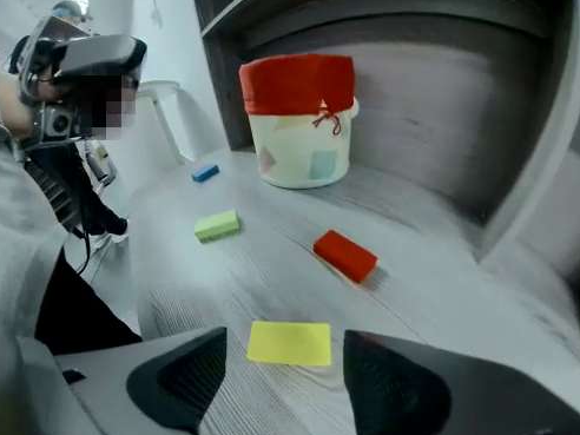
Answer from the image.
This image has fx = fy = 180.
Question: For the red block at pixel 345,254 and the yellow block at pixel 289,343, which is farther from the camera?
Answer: the red block

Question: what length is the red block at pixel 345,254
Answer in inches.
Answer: 2.4 in

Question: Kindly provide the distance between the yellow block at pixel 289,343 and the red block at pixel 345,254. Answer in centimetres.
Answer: 10.0 cm

